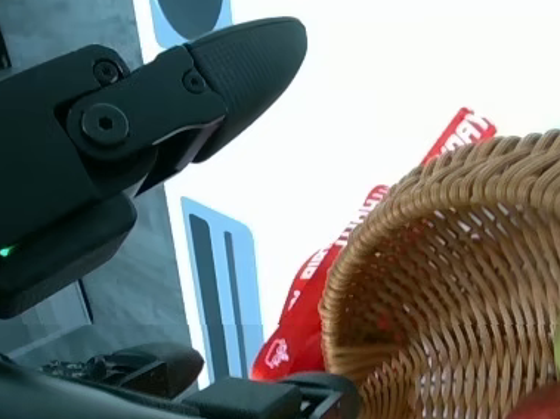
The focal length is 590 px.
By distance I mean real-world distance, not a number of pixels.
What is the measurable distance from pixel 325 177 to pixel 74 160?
0.269m

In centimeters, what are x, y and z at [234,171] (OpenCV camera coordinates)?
(-3.3, -2.6, 42.2)

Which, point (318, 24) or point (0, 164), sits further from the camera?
point (318, 24)

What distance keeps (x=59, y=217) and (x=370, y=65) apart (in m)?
0.233

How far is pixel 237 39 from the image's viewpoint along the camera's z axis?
0.336 ft

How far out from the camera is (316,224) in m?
0.371

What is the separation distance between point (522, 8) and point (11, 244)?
21.0cm

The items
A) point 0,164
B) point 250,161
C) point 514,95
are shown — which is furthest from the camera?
point 250,161

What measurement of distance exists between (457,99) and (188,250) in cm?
32.7

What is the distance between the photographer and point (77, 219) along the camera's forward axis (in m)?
0.086

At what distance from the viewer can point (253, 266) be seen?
0.450 metres

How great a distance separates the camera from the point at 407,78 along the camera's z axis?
0.278 metres

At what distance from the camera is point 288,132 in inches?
14.11

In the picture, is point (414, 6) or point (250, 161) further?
point (250, 161)

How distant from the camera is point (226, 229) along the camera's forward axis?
0.463 m

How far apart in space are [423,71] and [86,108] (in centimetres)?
21.0

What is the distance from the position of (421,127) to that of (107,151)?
21.7 cm

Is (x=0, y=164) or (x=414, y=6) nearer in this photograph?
(x=0, y=164)

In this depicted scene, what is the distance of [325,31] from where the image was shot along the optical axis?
0.307m

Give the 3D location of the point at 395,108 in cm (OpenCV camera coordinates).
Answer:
(5.5, -4.8, 28.9)

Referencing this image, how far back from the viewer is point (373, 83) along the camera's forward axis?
29.5cm

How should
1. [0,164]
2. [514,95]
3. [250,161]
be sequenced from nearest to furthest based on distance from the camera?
[0,164] → [514,95] → [250,161]

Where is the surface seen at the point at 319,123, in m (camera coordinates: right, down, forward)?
(0.022, -0.048, 0.334)
